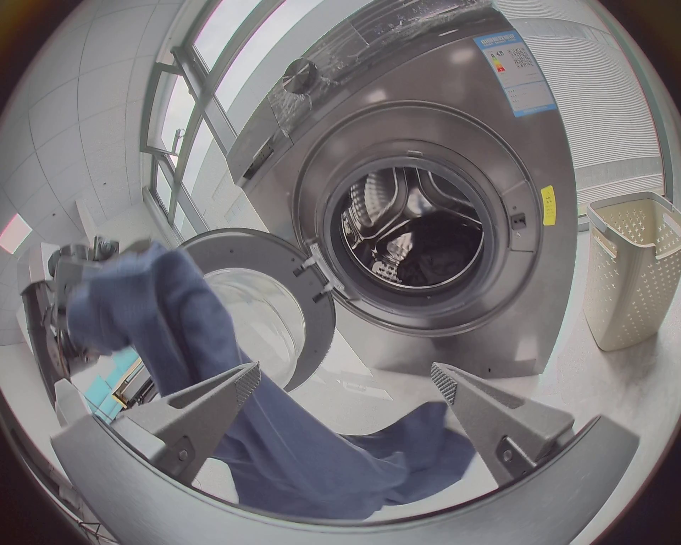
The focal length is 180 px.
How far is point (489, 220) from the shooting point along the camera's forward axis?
0.213 m

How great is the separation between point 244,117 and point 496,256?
5.562ft

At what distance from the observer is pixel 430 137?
0.194 metres

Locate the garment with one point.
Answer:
(284, 455)

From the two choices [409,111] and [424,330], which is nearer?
[409,111]

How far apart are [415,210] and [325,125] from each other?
0.377 meters

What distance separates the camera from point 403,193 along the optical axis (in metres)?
0.506

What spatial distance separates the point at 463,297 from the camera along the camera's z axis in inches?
11.90

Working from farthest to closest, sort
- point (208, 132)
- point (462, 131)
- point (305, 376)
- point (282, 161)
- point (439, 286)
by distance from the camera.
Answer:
point (208, 132) → point (305, 376) → point (439, 286) → point (282, 161) → point (462, 131)

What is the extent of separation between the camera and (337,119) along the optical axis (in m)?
0.223

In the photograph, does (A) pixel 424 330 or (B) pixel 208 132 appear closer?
(A) pixel 424 330

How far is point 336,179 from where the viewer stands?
0.293 metres

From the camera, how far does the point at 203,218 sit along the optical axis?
7.051ft

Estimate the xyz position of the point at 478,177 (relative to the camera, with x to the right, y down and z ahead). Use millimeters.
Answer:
(182, -125, 193)

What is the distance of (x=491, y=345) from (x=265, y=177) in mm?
617

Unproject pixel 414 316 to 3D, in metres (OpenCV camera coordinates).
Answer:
(0.161, 0.100, 0.388)

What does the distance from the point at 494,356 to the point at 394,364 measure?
30.9cm

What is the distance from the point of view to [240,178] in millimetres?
367
